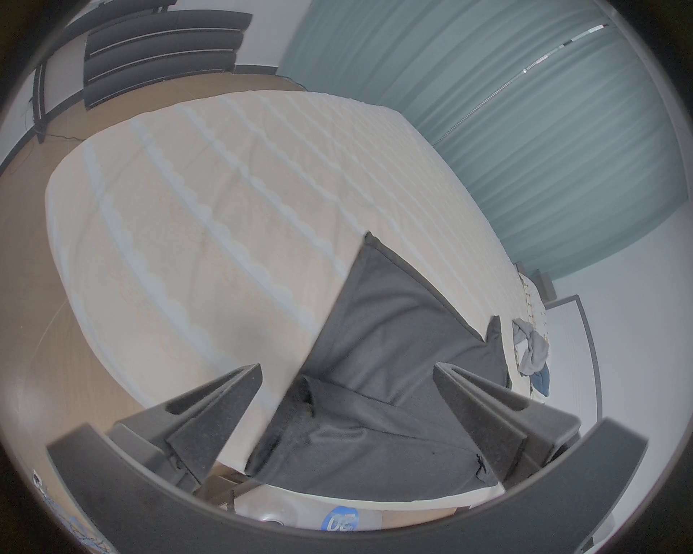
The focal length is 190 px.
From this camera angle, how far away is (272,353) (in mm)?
149

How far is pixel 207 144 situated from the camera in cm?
17.6

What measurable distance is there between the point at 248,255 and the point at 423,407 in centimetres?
27.7

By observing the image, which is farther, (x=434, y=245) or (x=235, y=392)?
(x=434, y=245)

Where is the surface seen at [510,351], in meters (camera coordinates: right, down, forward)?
(0.599, 0.270, 0.510)

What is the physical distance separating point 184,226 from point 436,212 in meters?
0.551

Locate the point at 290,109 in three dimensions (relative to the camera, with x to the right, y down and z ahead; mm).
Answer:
(-116, -349, 299)

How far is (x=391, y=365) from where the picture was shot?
0.681 ft

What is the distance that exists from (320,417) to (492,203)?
1.748 metres

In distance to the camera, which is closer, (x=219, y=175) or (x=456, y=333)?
(x=219, y=175)

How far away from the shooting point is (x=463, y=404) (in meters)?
0.062

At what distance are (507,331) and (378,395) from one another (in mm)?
666

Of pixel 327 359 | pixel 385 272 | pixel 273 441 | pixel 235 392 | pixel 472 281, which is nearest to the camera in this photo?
pixel 235 392

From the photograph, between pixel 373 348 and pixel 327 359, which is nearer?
pixel 327 359

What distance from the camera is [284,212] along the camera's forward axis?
0.208 meters

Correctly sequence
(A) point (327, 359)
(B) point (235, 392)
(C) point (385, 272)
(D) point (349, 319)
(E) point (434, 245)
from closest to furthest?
1. (B) point (235, 392)
2. (A) point (327, 359)
3. (D) point (349, 319)
4. (C) point (385, 272)
5. (E) point (434, 245)

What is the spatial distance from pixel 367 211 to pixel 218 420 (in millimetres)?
307

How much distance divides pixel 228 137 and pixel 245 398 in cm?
30.8

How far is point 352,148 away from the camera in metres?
0.364

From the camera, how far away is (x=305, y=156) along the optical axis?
271 mm

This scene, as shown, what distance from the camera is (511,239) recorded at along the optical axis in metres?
1.291

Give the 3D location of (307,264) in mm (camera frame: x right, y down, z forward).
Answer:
(-42, -13, 201)

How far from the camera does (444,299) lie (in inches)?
12.68
